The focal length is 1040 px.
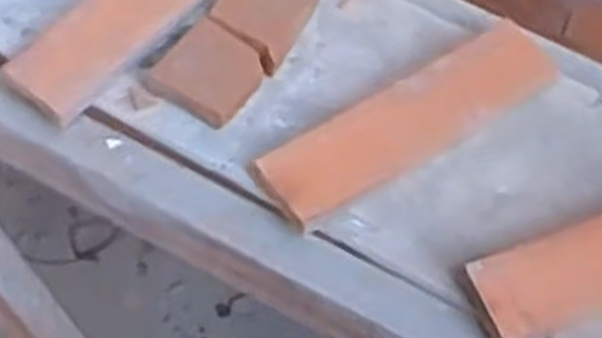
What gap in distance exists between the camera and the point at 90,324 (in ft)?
5.328

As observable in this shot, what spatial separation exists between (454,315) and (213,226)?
16.7 cm

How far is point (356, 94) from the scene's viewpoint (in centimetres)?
72.2

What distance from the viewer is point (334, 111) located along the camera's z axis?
2.330 feet

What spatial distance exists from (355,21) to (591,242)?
0.772 ft

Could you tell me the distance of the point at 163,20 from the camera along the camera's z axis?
73.6 cm

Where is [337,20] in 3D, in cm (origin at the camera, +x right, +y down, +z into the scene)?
(2.7, -11.0, 77.4)

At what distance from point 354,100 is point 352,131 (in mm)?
25

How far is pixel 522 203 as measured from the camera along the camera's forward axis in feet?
2.309

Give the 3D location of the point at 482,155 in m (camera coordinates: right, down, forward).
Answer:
(0.125, -0.009, 0.725)

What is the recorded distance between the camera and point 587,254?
2.210 feet

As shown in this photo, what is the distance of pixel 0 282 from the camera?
2.643 feet

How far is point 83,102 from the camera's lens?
2.341ft

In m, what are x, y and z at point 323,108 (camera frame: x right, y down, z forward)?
(0.016, -0.042, 0.725)

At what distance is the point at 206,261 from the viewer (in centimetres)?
71.7
